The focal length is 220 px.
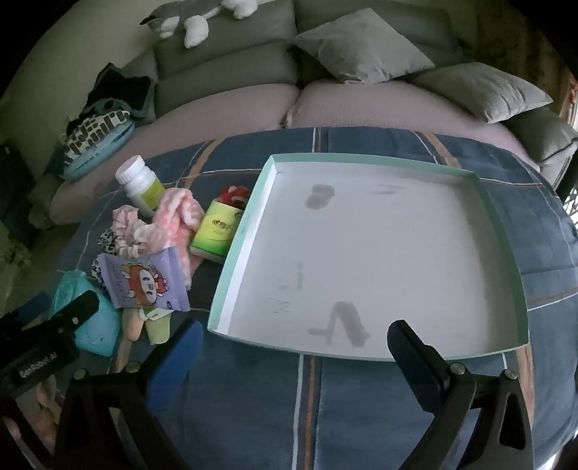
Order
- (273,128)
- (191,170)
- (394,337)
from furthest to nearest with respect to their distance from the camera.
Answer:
1. (273,128)
2. (191,170)
3. (394,337)

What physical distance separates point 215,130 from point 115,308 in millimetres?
479

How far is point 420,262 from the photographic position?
192 millimetres

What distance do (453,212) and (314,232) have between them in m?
0.177

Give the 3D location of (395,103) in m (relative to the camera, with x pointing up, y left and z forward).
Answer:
(0.387, -0.263, 0.425)

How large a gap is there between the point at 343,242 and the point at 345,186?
0.280 ft

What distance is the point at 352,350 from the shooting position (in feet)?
0.535

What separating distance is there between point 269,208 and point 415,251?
0.171 m

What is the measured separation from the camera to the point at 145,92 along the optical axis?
0.720 metres

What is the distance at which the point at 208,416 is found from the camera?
14.3 cm

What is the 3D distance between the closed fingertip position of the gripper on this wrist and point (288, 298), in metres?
0.066

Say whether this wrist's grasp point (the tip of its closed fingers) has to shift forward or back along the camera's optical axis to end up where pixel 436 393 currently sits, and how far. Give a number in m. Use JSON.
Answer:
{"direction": "back", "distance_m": 0.075}

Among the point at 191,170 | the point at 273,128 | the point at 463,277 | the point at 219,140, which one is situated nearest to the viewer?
the point at 463,277

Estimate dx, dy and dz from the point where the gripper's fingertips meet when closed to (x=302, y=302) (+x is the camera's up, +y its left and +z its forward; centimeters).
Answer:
(-0.5, -0.8, 6.3)

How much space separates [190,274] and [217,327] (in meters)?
0.078

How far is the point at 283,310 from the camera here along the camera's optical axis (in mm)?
191

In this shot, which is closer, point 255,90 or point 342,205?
point 342,205

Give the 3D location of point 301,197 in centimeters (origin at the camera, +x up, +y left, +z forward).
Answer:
(6.8, -1.0, 26.1)

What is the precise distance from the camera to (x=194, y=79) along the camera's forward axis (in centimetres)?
72.0

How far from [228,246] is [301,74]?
909 millimetres

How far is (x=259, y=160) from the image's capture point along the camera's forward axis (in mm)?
326

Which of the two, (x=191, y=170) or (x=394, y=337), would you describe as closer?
(x=394, y=337)

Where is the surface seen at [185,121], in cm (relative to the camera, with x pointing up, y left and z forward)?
(45.4, 36.4, 59.1)

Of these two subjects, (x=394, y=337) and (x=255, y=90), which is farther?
(x=255, y=90)

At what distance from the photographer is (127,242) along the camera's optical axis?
19.0 centimetres

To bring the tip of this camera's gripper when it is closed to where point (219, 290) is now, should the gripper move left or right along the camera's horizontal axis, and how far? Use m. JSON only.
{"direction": "left", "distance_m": 0.063}

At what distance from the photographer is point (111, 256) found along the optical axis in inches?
6.52
